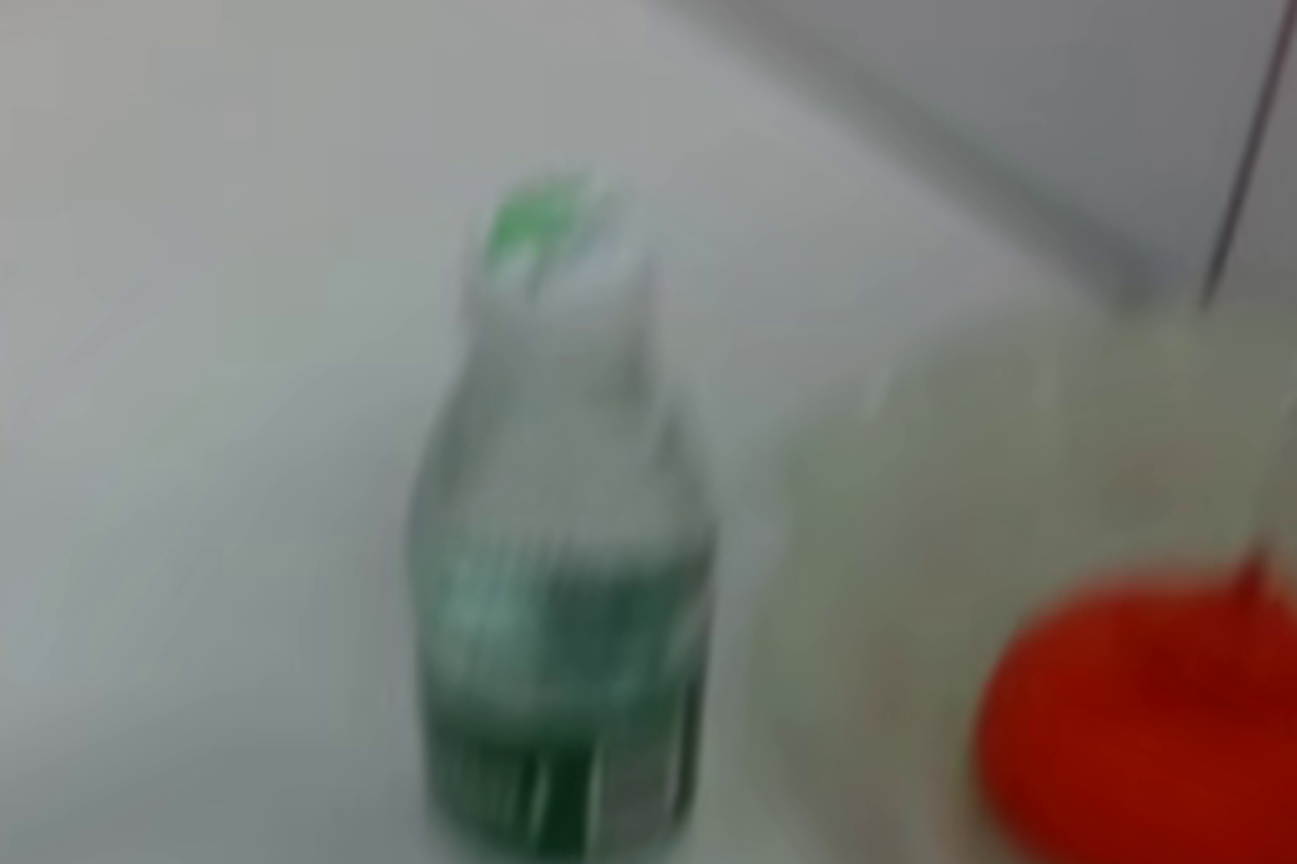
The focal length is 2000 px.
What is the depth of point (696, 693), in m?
0.40
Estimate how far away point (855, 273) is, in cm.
56.4
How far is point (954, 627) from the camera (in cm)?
46.2
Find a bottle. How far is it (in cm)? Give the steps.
Position in the image: (560, 514)
Edges: (411, 524), (713, 524)
Size in the image = 713 − 411 = 302 px
Real size ≈ 5.6 cm
Distance from the camera = focal length × real size / size in the image = 2000 × 5.6 / 302 = 37.1 cm
